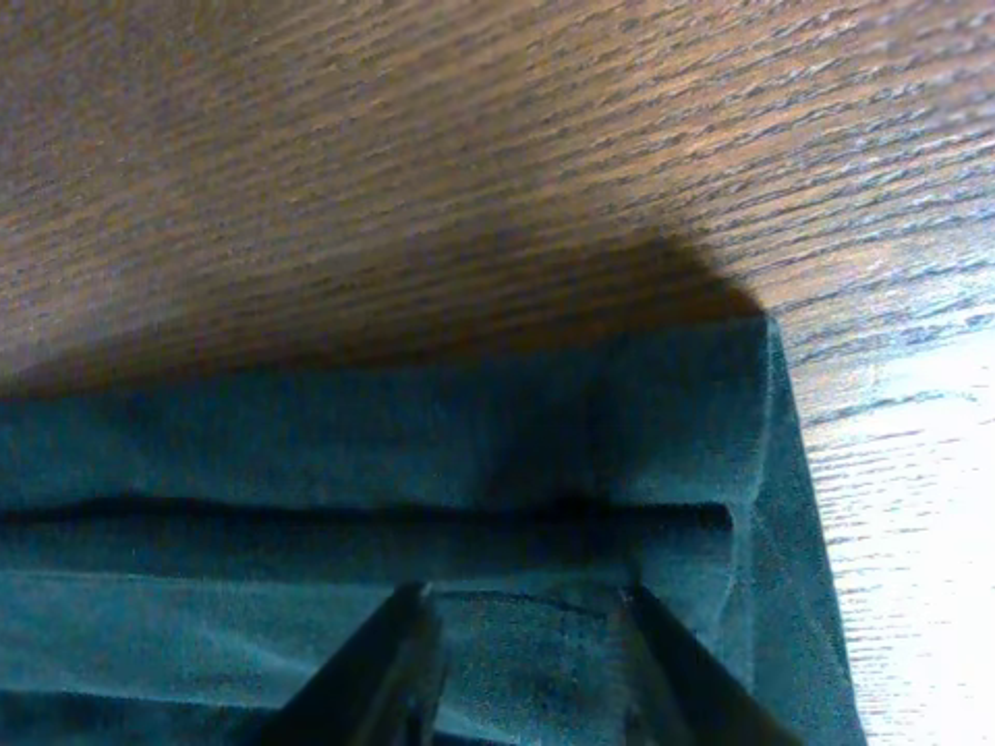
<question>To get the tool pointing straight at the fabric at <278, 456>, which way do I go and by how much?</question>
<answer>left by 43 millimetres and up by 8 millimetres</answer>
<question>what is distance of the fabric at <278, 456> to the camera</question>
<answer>118 millimetres</answer>
